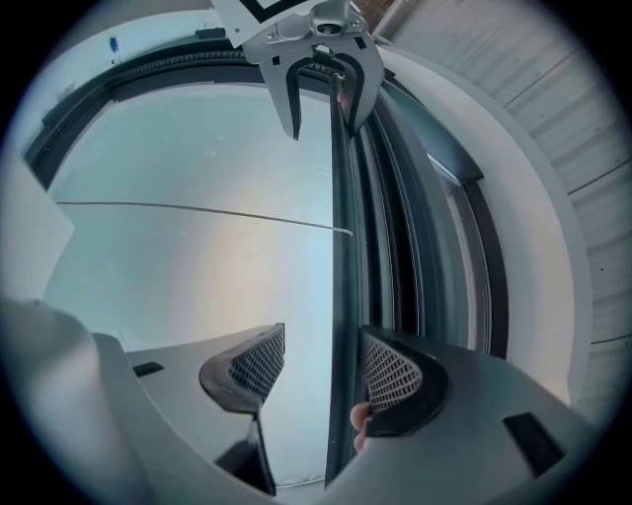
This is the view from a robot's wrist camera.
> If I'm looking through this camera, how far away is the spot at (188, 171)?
Looks like 164 mm.
